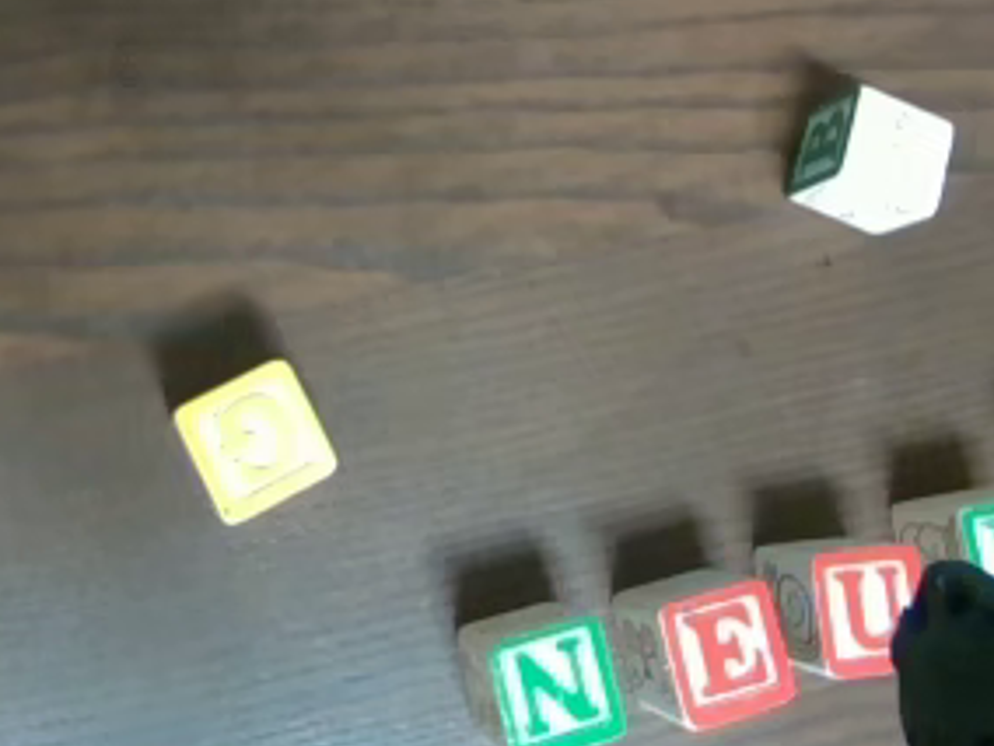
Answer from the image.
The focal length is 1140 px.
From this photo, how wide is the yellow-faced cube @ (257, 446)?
Approximately 1.2 inches.
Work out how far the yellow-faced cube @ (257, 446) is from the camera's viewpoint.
Looks like 10.6 inches.
